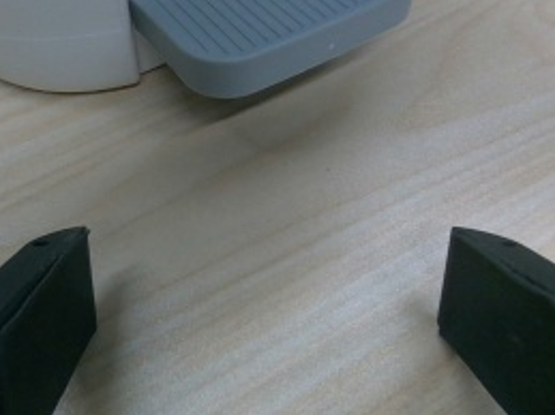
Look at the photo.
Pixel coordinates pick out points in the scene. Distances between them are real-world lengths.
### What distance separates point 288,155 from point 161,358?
6.4 centimetres

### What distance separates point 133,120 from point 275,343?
7.5 centimetres

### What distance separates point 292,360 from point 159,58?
9.5 centimetres

